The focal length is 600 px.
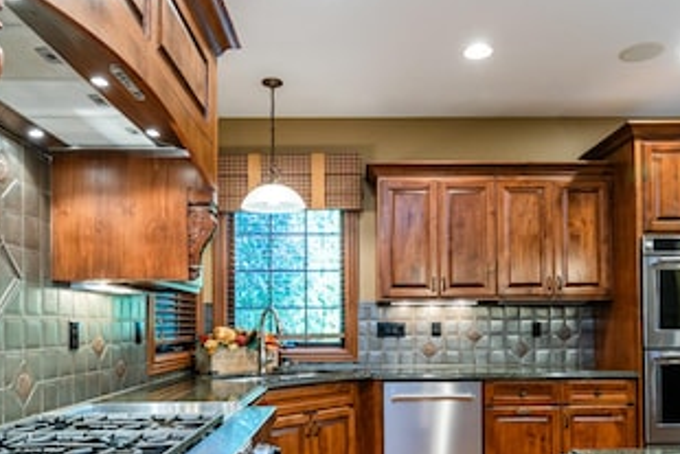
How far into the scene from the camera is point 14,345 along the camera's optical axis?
1744mm

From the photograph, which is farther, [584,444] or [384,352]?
[384,352]

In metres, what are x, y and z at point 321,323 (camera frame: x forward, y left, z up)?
(4.17, 0.13, -0.70)

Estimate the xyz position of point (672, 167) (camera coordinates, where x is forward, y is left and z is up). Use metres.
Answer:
(3.62, -2.01, 0.34)

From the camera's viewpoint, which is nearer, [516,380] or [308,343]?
[516,380]

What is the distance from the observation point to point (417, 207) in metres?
3.92

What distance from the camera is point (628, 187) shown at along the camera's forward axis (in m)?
3.72

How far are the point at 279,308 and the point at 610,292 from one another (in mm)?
2238

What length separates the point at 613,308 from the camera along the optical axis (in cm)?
386

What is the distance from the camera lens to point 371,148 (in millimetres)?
4340

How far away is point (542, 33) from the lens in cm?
312

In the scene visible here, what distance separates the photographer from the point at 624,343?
366 cm

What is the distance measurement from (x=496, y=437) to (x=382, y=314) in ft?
3.78

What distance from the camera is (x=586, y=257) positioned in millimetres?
3887

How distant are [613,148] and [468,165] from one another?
944mm

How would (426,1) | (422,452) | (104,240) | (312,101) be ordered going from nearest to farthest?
1. (104,240)
2. (426,1)
3. (422,452)
4. (312,101)

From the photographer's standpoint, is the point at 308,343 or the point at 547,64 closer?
the point at 547,64

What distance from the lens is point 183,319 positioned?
3663 mm

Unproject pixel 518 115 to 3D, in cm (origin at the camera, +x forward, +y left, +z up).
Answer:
(432, -127, 77)

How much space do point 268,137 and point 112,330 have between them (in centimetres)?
217

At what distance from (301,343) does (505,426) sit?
4.87ft

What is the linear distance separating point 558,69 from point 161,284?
256cm

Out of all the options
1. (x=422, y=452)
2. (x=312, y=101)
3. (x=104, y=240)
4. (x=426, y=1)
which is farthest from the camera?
(x=312, y=101)
